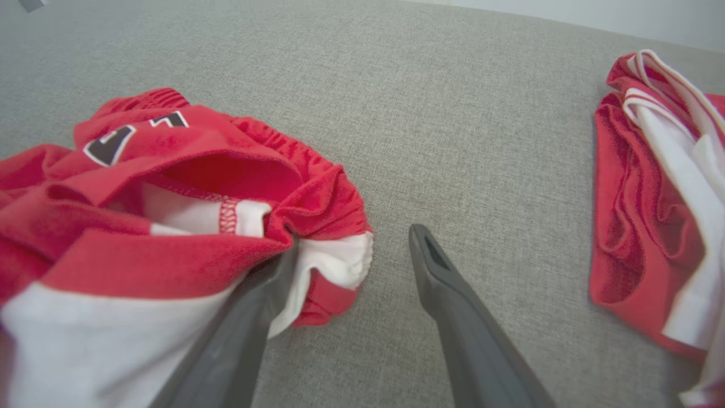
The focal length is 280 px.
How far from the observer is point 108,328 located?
0.061 metres

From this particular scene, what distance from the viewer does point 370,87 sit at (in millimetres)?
178

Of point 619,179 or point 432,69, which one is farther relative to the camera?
point 432,69

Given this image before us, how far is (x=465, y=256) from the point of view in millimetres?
118

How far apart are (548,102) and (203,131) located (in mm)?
187

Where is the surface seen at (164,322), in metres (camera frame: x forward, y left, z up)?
(0.065, 0.047, -0.029)

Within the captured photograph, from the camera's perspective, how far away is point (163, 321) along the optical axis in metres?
0.065

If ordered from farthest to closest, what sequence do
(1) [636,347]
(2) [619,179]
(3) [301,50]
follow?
(3) [301,50]
(2) [619,179]
(1) [636,347]

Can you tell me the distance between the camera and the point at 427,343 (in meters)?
0.104

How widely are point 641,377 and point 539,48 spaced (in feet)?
0.715

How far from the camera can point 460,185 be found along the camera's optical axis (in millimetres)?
135

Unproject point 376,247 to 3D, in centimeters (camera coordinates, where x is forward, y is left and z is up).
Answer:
(12.2, -0.7, -2.0)

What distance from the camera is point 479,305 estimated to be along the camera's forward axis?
2.77 inches

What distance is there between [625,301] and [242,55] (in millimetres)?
261

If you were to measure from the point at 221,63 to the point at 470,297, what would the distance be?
0.736 feet

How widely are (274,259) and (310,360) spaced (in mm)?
47

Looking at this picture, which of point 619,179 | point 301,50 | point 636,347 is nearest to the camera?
point 636,347

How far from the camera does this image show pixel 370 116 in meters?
0.163

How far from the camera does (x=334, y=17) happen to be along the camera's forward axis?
0.801ft

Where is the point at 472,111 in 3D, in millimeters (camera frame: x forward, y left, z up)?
(162, -66, 53)

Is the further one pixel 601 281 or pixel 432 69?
pixel 432 69

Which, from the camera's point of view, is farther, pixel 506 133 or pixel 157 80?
pixel 157 80

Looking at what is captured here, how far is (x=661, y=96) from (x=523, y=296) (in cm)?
13.6
